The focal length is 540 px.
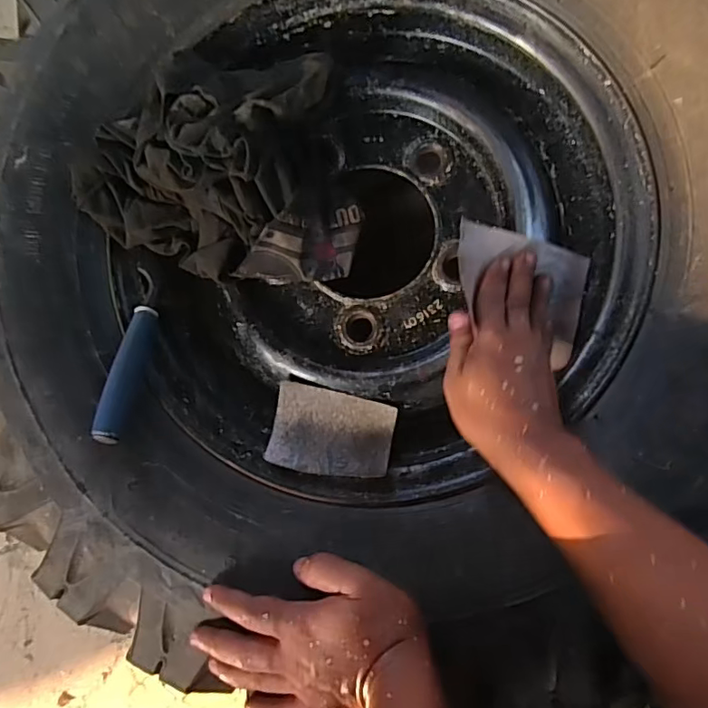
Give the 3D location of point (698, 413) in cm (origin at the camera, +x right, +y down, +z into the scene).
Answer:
(23.5, 4.0, 36.7)

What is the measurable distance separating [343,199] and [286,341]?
13.0 cm

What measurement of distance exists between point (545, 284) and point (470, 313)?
0.262 ft

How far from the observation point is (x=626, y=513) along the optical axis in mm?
292

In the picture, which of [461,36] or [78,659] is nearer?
[461,36]

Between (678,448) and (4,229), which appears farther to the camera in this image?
(4,229)

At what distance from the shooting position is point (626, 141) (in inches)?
16.73

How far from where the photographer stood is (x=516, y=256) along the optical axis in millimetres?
422

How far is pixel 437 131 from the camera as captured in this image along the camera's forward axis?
1.532 feet

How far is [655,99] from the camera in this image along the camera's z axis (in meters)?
0.410

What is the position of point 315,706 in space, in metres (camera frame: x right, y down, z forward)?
(-0.026, 0.241, 0.367)

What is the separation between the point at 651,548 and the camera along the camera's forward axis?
0.908 feet

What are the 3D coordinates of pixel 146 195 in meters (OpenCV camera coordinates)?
(-0.171, -0.131, 0.444)

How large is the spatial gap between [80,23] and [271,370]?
335mm

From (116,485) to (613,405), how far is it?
0.380 m

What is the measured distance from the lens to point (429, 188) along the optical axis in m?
0.464

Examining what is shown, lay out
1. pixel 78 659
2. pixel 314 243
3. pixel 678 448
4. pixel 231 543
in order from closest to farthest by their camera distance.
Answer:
pixel 678 448, pixel 231 543, pixel 314 243, pixel 78 659

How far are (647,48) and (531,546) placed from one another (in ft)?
1.251

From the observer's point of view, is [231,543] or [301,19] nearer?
[231,543]

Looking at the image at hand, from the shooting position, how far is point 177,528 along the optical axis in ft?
1.350

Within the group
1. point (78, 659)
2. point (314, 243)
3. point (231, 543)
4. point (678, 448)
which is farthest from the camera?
point (78, 659)

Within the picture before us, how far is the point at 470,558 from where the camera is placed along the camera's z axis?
38.8cm

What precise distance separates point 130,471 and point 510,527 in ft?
0.951
